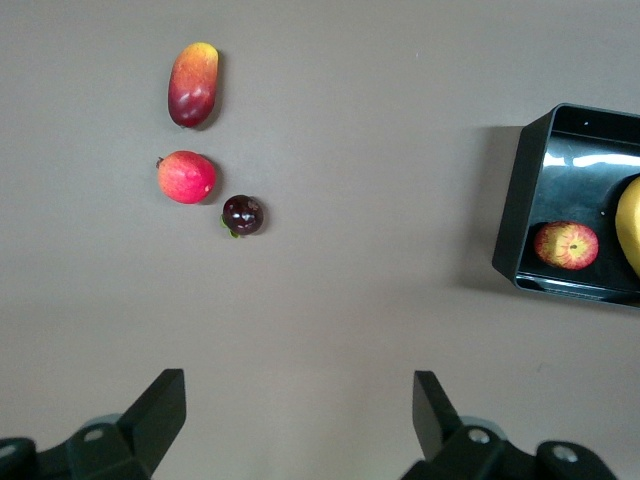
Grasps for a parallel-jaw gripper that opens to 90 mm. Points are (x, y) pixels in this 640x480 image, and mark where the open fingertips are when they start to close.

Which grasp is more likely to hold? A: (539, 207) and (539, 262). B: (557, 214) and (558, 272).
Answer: B

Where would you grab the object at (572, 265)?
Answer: [[553, 273], [571, 214]]

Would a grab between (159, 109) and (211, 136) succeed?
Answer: No

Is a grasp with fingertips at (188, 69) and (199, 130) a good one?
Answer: No

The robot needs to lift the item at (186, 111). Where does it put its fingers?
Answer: [[165, 95], [223, 105]]

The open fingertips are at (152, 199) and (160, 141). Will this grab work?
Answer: No

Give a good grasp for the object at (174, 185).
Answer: [[187, 208], [191, 147]]

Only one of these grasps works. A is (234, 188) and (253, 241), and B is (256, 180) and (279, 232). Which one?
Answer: A

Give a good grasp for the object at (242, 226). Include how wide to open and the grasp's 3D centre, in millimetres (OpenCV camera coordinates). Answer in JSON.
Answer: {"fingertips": [[238, 188], [250, 240]], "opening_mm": 80, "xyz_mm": [-120, -45, 591]}

